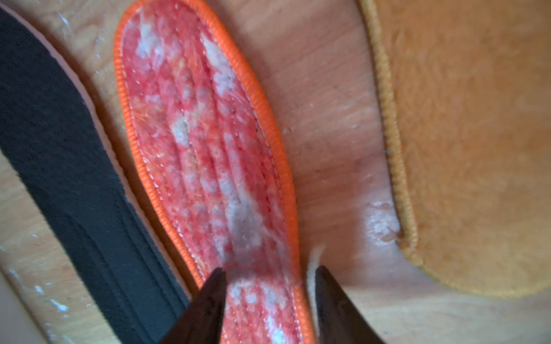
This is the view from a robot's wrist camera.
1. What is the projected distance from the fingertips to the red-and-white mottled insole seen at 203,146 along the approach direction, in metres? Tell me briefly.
That'd be 0.015 metres.
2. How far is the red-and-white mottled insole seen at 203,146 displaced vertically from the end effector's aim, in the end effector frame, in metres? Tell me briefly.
Estimate: 0.058 metres up.
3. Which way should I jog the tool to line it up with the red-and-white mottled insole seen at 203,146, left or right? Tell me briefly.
left
